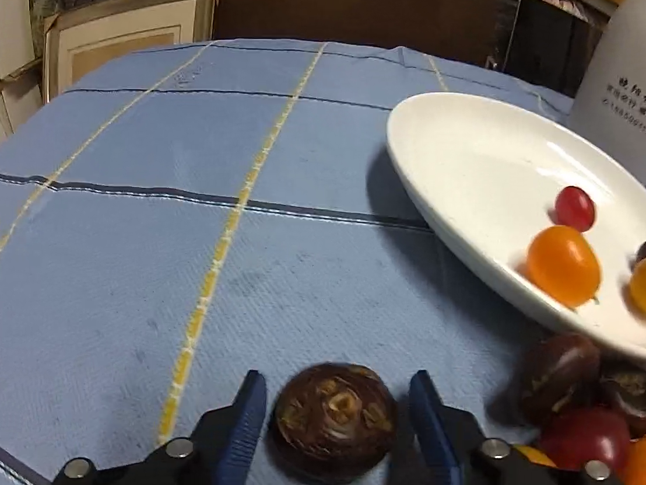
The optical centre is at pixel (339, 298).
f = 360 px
Operator: Taking the camera as the origin, where is the dark chestnut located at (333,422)? Express it as x, y, z in inches along x forward, y left, z up.
Robot: (4.0, 0.0, -1.5)
